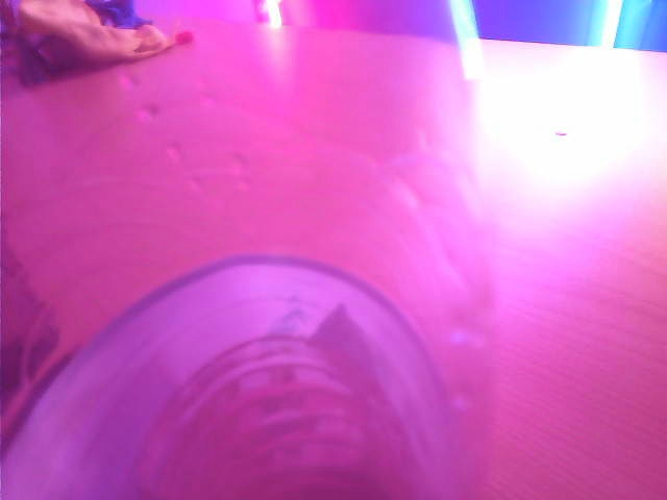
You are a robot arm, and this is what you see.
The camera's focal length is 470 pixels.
Please report the distance between the lens and the surface at [637, 383]. No need to be exact. 0.20 m
which one is more distant the surface at [543, 61] or the surface at [537, 188] the surface at [543, 61]
For this image, determine the depth of the surface at [524, 481]. No need to be exact. 0.17 m
What distance is the surface at [551, 65] from the camera at? No need to be exact. 0.51 m
Estimate depth: the surface at [529, 231]. No need to be exact. 0.29 m
Estimate the distance between the camera and the surface at [542, 403]. No need to be exact. 0.20 m
